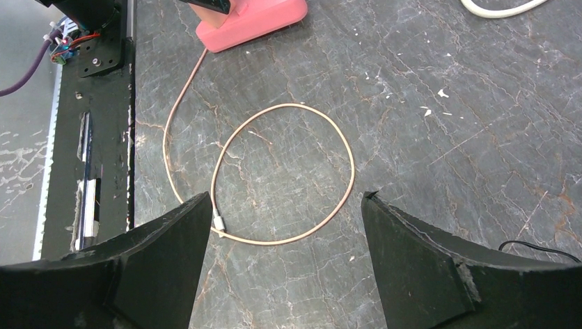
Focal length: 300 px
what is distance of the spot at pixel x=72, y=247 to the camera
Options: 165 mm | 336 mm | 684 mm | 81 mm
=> 336 mm
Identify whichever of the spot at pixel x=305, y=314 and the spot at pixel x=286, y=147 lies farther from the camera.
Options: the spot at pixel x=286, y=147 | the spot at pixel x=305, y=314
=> the spot at pixel x=286, y=147
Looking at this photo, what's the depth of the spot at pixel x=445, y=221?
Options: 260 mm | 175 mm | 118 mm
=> 260 mm
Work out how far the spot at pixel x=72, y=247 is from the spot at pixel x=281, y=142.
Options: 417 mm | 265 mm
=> 265 mm
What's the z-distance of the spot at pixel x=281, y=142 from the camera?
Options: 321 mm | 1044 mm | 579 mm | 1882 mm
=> 321 mm
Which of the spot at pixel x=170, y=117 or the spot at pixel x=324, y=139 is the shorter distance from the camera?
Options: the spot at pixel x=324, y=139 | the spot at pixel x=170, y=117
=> the spot at pixel x=324, y=139
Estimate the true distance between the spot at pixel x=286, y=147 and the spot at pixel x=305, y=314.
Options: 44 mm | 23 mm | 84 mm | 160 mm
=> 160 mm
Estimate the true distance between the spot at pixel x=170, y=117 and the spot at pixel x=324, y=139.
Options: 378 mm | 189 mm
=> 189 mm
